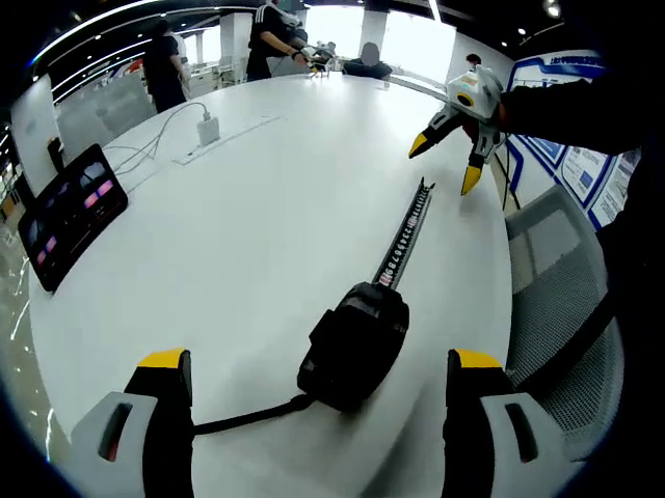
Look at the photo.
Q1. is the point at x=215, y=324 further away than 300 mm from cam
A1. No.

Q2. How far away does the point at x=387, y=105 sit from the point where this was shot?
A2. Its depth is about 738 mm.

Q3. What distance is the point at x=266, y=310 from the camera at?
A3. Its depth is about 189 mm.

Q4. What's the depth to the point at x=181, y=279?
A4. Its depth is about 193 mm.

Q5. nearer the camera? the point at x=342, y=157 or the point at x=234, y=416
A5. The point at x=234, y=416 is in front.

